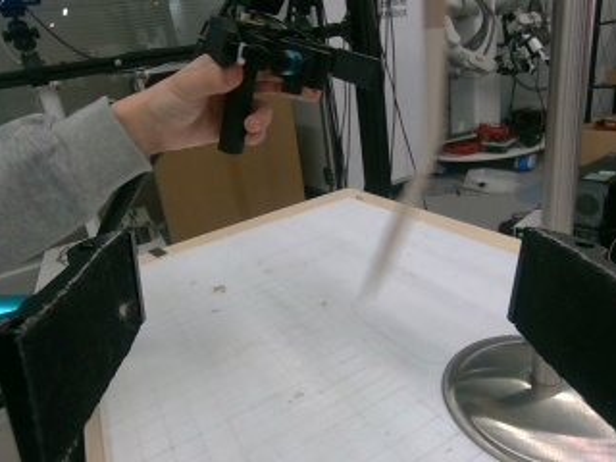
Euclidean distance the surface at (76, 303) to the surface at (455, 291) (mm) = 471
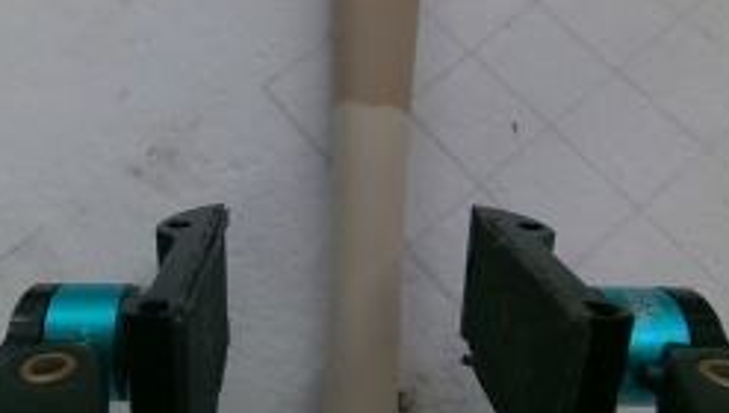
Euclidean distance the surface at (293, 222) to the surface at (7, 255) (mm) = 63
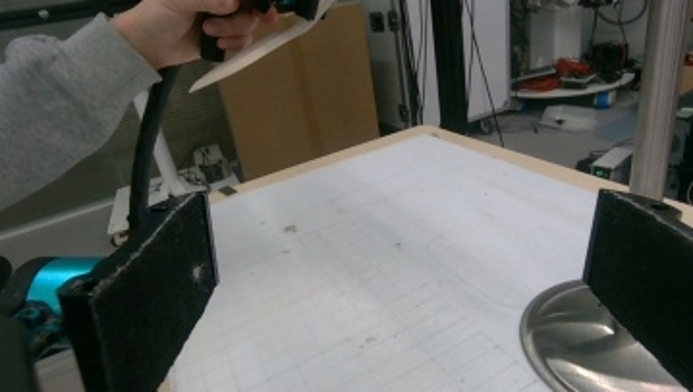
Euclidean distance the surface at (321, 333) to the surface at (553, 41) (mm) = 3334
